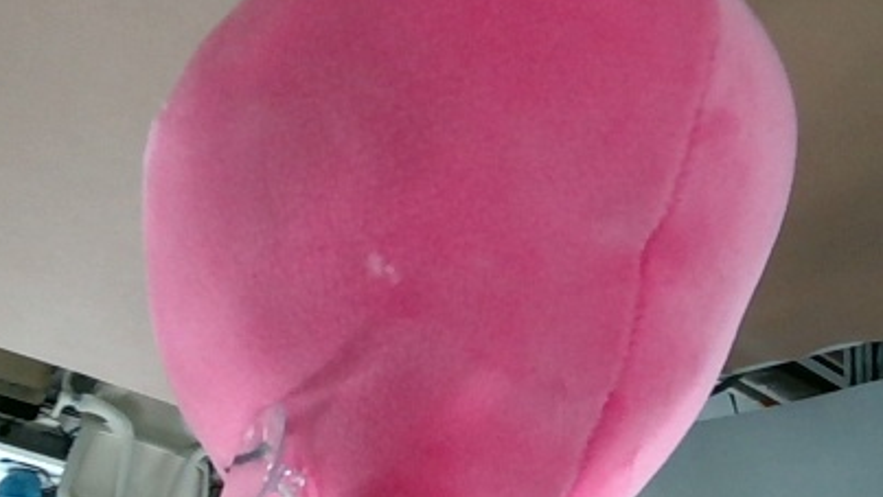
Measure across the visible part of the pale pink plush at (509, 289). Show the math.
Real size ≈ 12.1 cm
Edge pixels: (158, 333), (765, 258)
Size in the image = √((765 - 158)² + (333 - 258)²) = 612 px
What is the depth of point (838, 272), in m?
0.797
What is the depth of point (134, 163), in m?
0.824
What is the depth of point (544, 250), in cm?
14.8
